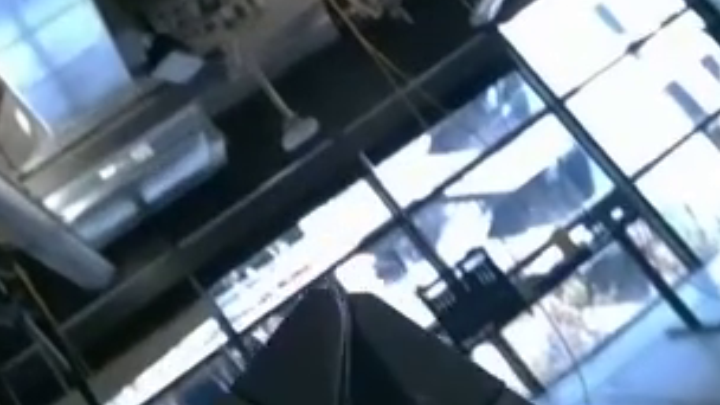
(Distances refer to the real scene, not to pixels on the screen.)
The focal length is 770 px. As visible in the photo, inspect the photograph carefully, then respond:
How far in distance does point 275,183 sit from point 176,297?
100.9cm

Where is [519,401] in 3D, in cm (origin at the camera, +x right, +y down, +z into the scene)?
(1.5, 1.9, 7.5)

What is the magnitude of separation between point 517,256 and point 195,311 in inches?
82.18

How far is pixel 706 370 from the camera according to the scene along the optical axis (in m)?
4.06

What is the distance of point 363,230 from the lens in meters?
5.11

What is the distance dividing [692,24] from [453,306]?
2.37m

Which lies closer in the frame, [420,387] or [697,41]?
[420,387]

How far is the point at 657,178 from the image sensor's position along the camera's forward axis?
5.02 metres

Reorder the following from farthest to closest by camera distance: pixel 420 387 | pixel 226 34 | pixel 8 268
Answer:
pixel 8 268
pixel 226 34
pixel 420 387

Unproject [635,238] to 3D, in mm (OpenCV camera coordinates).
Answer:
(1692, 219, 4968)

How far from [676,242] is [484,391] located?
5.21 metres

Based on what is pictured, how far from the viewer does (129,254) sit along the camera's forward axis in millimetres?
5096

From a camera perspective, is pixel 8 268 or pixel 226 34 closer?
pixel 226 34

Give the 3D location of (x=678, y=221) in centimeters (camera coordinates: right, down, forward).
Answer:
(193.6, 11.5, 493.6)

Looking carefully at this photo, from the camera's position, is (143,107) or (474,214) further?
(474,214)

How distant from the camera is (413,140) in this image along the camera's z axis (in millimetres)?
5294

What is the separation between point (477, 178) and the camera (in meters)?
5.15

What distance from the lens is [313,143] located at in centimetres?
529.0

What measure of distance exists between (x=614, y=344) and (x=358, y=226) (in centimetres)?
172.0

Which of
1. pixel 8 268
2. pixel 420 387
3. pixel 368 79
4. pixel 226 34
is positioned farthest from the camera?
pixel 368 79

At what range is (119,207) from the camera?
5.11 metres

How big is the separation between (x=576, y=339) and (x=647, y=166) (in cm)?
117.5

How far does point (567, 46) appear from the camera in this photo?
534.2 cm
